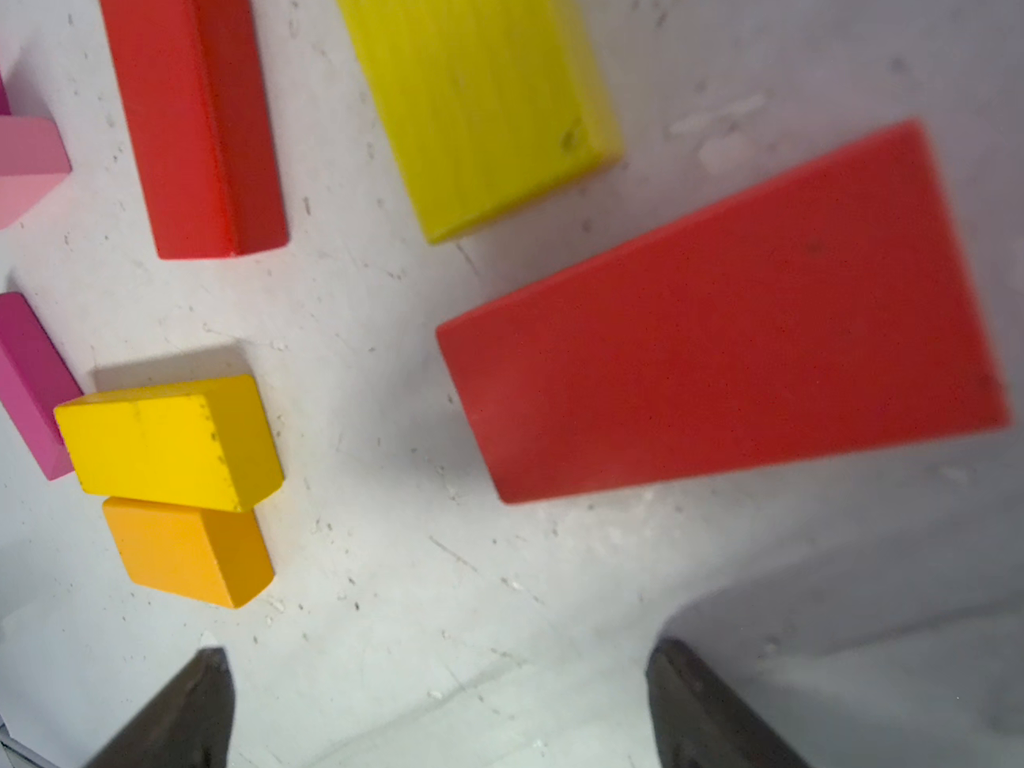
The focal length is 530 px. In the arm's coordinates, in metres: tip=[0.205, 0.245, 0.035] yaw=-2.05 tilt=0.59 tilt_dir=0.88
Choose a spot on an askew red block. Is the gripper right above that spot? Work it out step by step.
Askew red block: at (732, 317)
Going straight down, the gripper lands at: (501, 592)
Offset right in the image: about 0.035 m
Offset up in the image: about 0.065 m
Image right, in the arm's axes = (cos(yaw), sin(yaw)) = (cos(-2.05), sin(-2.05)) = (-0.461, -0.887)
Image up, in the arm's axes = (-sin(yaw), cos(yaw)) = (0.887, -0.461)
Move = offset right * image right + offset up * image up = 0.035 * (-0.461, -0.887) + 0.065 * (0.887, -0.461) = (0.042, -0.061) m
Goal = tip + move = (0.205, 0.245) + (0.042, -0.061) = (0.247, 0.184) m
Distance to move = sqrt(0.042^2 + (-0.061)^2) = 0.074 m
Lined up (within 0.02 m)? 0.074 >= 0.02, so no
